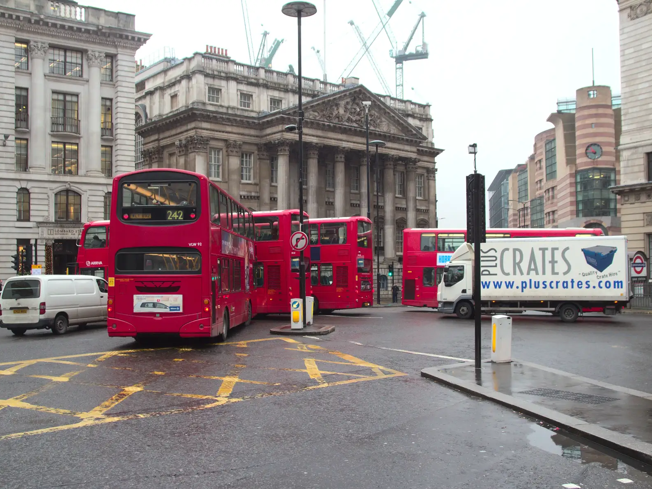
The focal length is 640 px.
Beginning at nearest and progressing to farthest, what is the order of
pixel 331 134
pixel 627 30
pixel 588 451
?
pixel 588 451 < pixel 627 30 < pixel 331 134

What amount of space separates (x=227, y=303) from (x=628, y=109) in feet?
116

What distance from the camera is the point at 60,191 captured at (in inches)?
1594

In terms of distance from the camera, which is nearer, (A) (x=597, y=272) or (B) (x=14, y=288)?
(B) (x=14, y=288)

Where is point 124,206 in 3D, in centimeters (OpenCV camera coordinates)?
(-469, -88, 1483)

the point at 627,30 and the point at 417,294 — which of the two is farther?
the point at 627,30

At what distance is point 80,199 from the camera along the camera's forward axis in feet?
135

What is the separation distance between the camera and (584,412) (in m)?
7.90

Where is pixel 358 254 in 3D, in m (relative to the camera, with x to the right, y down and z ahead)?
(1.44, 0.45, 28.24)

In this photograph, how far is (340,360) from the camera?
527 inches

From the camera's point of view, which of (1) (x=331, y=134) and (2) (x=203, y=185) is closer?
(2) (x=203, y=185)

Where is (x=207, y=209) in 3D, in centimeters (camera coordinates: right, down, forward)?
(-273, -81, 1470)

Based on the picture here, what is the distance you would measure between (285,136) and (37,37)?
2141 centimetres

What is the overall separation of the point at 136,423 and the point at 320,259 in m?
21.0

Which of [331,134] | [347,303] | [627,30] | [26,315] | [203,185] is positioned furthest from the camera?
[331,134]

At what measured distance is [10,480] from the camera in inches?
219

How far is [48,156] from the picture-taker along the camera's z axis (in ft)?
133

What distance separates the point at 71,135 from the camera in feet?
134

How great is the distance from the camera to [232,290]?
18.0 metres

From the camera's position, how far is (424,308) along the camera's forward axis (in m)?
36.6

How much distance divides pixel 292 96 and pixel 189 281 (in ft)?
153

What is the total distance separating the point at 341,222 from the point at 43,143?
22493 mm

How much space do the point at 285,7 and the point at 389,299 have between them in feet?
120
